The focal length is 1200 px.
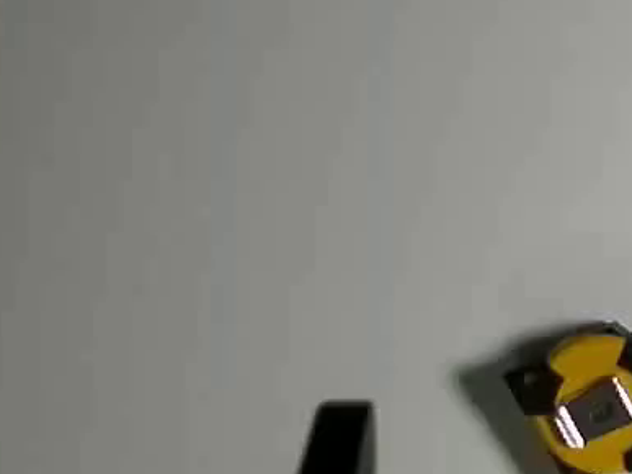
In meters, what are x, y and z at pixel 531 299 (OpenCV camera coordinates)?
(0.105, 0.030, 0.572)

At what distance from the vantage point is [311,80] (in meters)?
0.60

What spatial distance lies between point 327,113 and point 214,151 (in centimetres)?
6.3

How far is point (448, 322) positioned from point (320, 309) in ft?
0.22

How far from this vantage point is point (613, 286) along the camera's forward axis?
0.56 metres

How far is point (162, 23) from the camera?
0.62 meters

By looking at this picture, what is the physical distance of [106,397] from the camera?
2.170 ft

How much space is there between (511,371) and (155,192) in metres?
0.22

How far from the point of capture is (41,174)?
2.156 feet

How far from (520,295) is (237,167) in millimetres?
157

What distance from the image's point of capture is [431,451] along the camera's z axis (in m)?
0.60

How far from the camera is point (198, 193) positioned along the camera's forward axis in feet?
2.06

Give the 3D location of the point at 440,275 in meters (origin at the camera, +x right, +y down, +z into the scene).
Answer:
(0.061, 0.019, 0.587)

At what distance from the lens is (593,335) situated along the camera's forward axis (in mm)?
509

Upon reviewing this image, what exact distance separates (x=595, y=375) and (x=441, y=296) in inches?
4.35

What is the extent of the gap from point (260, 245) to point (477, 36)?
0.15 metres

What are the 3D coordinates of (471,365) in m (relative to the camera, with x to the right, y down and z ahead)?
(0.077, 0.064, 0.587)

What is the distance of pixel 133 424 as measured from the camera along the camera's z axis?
65.8 centimetres
